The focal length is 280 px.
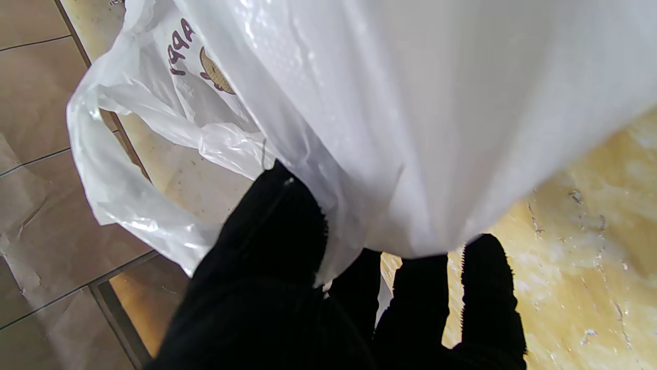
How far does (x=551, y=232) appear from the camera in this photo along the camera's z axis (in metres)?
0.17

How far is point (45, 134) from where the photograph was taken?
480 millimetres

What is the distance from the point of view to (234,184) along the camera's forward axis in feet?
1.79

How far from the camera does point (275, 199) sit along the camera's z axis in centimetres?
7.2

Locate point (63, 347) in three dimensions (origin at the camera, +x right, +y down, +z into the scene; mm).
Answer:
(-410, 246, 429)

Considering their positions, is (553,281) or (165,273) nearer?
(553,281)

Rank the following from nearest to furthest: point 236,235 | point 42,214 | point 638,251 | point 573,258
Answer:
point 236,235 < point 638,251 < point 573,258 < point 42,214

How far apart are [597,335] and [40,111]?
77.8 centimetres

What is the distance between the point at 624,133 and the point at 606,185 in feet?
0.09

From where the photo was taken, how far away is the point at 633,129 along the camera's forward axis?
0.370ft

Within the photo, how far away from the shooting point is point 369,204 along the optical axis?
0.278 ft

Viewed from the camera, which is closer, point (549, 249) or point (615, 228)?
point (615, 228)

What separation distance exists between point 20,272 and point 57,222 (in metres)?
0.09

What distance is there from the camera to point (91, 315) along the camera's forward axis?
0.45m

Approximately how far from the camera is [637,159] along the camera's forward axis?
11.6 cm

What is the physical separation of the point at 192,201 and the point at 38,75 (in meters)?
0.36

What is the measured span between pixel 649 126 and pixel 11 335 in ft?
2.37

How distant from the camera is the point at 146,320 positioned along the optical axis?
48.2 cm

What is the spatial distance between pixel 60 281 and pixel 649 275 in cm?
67.1

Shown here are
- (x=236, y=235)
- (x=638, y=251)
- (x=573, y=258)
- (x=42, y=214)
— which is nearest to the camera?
(x=236, y=235)

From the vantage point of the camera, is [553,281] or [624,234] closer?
[624,234]

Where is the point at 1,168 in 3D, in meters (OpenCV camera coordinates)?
(-0.537, -0.034, 0.452)

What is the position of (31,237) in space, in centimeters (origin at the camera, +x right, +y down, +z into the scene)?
(-47.7, 7.7, 44.5)
